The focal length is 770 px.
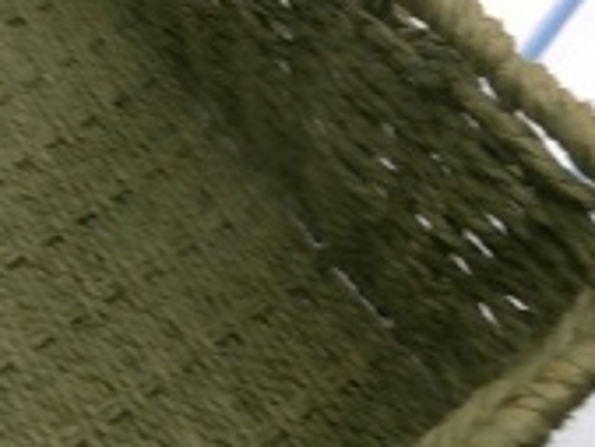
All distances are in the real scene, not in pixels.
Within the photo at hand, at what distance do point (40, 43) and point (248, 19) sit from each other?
11.1cm

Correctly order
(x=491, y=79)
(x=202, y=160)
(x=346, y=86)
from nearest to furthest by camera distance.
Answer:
(x=491, y=79)
(x=346, y=86)
(x=202, y=160)

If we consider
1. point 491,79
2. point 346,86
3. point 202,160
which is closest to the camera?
point 491,79

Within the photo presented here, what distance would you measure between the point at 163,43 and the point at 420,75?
5.40 inches

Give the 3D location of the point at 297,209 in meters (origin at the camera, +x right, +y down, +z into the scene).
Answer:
(0.000, -0.004, 0.216)

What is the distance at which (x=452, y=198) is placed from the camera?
0.432 feet

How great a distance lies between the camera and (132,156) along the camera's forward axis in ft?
0.741

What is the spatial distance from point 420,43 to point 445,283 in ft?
0.200

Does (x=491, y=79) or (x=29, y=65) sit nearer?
(x=491, y=79)

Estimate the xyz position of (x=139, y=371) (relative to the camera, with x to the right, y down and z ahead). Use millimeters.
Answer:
(-40, 37, 197)

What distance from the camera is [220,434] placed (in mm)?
191

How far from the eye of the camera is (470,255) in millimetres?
138

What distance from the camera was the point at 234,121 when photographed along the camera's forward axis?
0.219m

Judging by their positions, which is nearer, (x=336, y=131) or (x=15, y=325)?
(x=336, y=131)

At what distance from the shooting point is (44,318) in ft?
0.662

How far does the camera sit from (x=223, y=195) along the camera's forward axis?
222mm

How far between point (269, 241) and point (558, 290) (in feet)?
0.355

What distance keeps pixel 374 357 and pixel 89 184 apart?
9.4 cm

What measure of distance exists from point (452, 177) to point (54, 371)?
0.119m

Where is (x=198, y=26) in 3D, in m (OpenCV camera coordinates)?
(-0.025, -0.050, 0.191)

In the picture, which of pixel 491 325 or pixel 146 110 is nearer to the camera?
pixel 491 325

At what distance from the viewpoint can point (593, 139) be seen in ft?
0.308

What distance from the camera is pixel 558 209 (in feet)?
0.345
